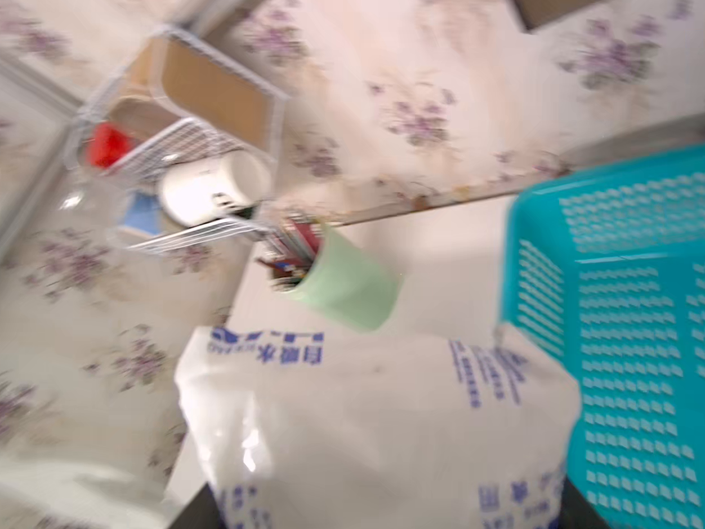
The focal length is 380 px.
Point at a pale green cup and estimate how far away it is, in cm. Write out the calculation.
Location: (347, 287)
Opposite edges: (329, 317), (365, 253)
Size in pixels = √((365 − 329)² + (317 − 253)²) = 73 px
Real size ≈ 9.4 cm
Distance = focal length × real size ÷ size in pixels = 380 × 9.4 ÷ 73 = 48.9 cm
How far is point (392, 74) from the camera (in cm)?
47.3
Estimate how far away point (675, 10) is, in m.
0.345
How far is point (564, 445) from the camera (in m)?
0.066
